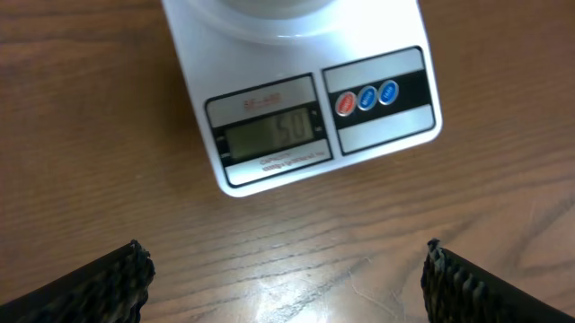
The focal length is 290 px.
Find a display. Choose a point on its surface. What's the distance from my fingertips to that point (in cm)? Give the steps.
Where the fingertips would meet: at (287, 265), depth ≈ 9.5 cm
Display: at (278, 131), depth ≈ 17.8 cm
Ahead = object depth − fingertip depth = 17.8 − 9.5 = 8.3 cm
Right of the fingertips ≈ -0.6 cm
Down from the fingertips ≈ -5.2 cm
Straight-line distance = √(ahead² + right² + down²) = √(8.3² + (-0.6)² + (-5.2)²) = 9.8 cm
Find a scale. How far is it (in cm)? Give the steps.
Location: (310, 76)
Edge pixels: (192, 101), (426, 35)
Apparent size = √((426 − 192)² + (101 − 35)²) = 243 px
Physical size ≈ 15.2 cm
Distance = focal length × physical size ÷ apparent size = 290 × 15.2 ÷ 243 = 18.1 cm
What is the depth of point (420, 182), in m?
0.21
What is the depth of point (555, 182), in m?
0.22
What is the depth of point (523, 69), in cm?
21.6
